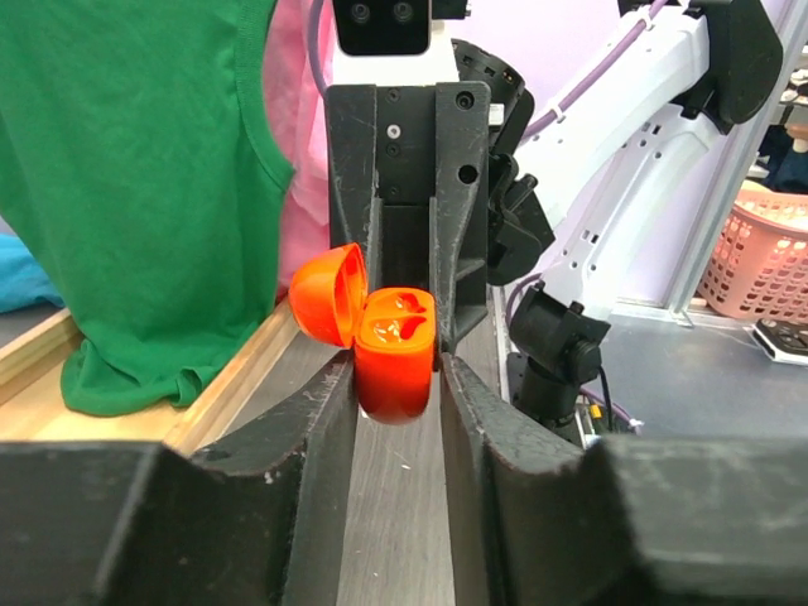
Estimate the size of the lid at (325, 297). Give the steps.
True span ≈ 2.6 cm
Edge pixels: (314, 339), (340, 246)
Span in pixels = √((340 - 314)² + (339 - 246)²) = 97 px
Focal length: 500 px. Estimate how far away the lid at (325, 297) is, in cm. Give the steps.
Distance from the camera = focal length · true span / span in pixels = 500 · 2.6 / 97 = 13.4 cm
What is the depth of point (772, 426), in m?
0.573
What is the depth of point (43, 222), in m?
0.485
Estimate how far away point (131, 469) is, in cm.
3.4
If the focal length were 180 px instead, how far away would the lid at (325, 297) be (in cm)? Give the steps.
Distance from the camera = focal length · true span / span in pixels = 180 · 2.6 / 97 = 4.8 cm
